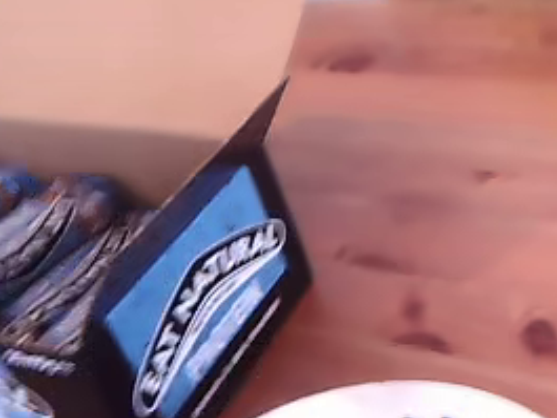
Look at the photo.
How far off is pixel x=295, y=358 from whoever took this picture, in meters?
0.465 meters.
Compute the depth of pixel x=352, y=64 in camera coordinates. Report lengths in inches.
27.6 inches.
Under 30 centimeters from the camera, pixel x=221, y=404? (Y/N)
N.
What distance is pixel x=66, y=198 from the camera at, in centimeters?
53.2 centimeters.
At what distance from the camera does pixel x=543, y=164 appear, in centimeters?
52.8 centimeters.
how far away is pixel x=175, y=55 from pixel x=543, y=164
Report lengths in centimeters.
21.0 centimeters.
